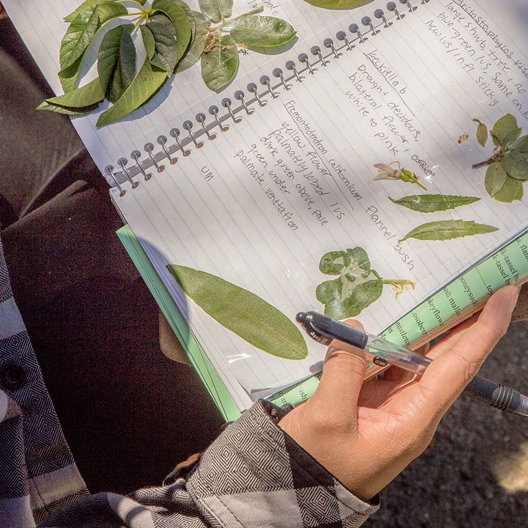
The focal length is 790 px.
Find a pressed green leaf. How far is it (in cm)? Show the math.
Position in the image: (242, 313)
Opposite edges: (166, 265), (305, 354)
Span in the image = √((305 - 166)² + (354 - 265)²) = 165 px
Actual span ≈ 8.2 cm
Depth = focal length × actual span / span in the image = 790 × 8.2 / 165 = 39.3 cm
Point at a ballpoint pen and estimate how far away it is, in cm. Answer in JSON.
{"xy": [414, 364], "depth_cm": 39.8}
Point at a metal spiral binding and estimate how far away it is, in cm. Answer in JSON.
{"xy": [275, 83], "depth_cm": 42.2}
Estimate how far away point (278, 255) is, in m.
0.403
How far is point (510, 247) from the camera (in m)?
0.394
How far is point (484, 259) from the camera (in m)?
0.393
